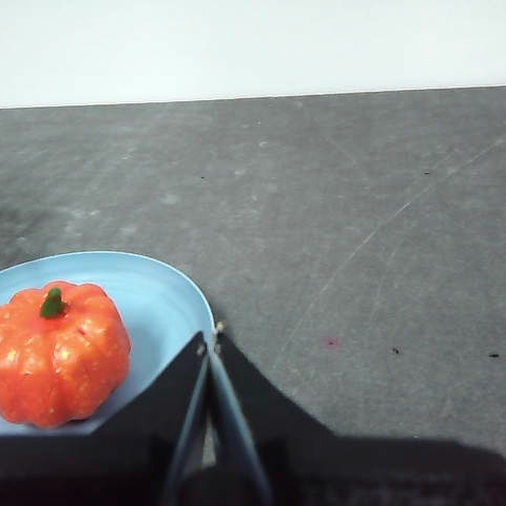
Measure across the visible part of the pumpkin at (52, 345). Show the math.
Physical span ≈ 7.5 cm
Edge pixels: (36, 289), (73, 419)
Span in pixels = √((73 - 36)² + (419 - 289)²) = 135 px
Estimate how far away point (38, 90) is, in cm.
79.1
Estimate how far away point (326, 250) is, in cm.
37.2
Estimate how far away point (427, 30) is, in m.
0.64
